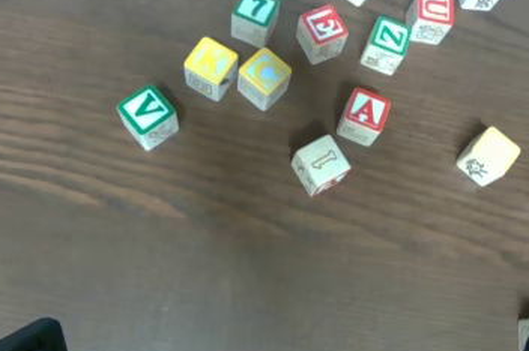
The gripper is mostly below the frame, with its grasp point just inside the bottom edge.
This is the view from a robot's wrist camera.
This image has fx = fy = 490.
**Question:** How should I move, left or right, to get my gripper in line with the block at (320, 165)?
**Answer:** right

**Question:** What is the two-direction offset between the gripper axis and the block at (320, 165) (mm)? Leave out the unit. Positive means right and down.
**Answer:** 20, 73

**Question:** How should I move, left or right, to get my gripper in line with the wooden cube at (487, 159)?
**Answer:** right

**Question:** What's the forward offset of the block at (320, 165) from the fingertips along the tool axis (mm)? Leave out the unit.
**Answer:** 242

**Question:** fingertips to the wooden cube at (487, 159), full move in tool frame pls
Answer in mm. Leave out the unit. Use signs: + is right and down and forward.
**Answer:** 146, 78, 263

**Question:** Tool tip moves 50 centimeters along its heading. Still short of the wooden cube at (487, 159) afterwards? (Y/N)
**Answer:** N

